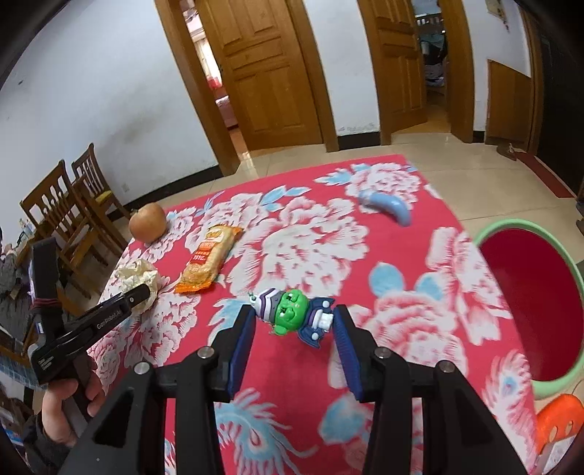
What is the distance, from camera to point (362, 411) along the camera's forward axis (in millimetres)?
123

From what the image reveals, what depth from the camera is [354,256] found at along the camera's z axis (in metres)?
0.218

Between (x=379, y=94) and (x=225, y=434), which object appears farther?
(x=379, y=94)

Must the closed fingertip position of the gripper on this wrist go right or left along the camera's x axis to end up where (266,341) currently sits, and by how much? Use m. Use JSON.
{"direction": "left", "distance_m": 0.024}

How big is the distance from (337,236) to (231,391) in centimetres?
20.2

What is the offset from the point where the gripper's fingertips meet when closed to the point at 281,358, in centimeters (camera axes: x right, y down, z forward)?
(-1.0, 4.7, 3.7)

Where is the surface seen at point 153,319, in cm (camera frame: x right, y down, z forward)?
(-16.7, 7.9, 22.2)

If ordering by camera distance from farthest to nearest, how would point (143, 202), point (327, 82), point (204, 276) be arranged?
point (143, 202) > point (327, 82) > point (204, 276)

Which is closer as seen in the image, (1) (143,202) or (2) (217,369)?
(2) (217,369)

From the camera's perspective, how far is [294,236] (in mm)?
258

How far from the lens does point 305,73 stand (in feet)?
4.287

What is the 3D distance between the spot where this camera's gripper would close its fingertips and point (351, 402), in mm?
79

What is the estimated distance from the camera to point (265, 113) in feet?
5.624

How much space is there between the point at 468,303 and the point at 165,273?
354 millimetres

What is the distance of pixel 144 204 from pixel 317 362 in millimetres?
2486

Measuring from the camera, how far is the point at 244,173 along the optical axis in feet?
5.705

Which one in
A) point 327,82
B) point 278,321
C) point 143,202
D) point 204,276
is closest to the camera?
point 278,321

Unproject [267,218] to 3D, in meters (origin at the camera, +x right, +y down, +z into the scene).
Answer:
(-0.034, -0.047, 0.296)

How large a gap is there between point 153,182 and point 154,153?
0.324 meters

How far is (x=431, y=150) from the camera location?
1.386m

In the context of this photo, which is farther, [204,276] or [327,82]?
[327,82]

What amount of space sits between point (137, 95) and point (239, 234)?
1.927 m

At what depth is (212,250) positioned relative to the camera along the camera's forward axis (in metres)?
0.247

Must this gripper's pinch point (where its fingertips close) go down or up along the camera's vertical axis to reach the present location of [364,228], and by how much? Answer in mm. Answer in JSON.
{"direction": "up", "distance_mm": 65}

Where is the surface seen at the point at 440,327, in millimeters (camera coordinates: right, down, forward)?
(120, 60, 147)

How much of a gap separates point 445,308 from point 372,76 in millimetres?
1701

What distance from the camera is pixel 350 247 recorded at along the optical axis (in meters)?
0.228
